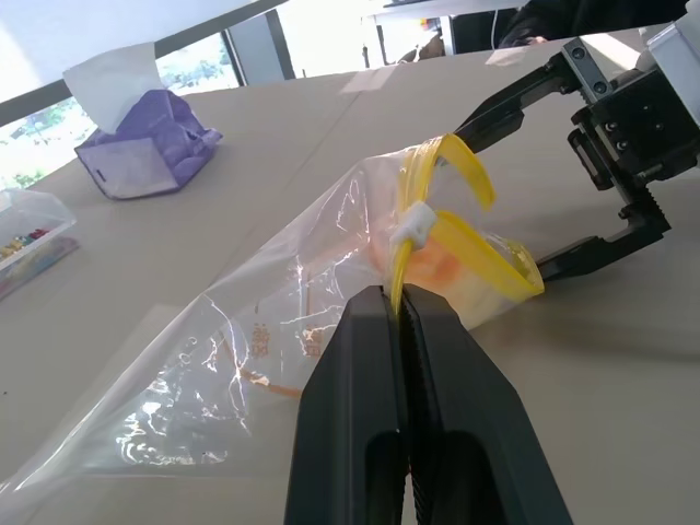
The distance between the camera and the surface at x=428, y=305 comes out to 0.08 m.
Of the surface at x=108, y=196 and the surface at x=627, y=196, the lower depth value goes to the surface at x=627, y=196.
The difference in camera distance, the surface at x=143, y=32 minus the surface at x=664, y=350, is 0.68 m.
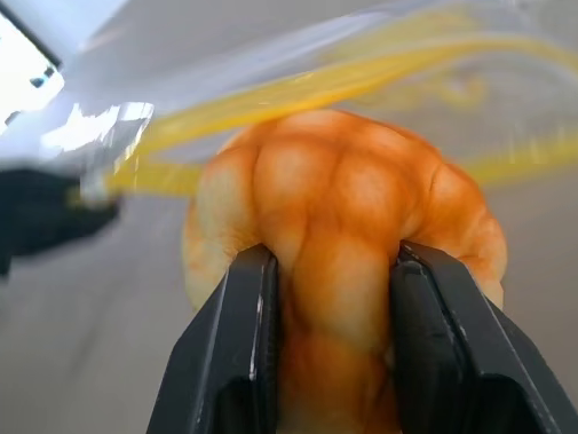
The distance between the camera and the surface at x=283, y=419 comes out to 0.08 m.
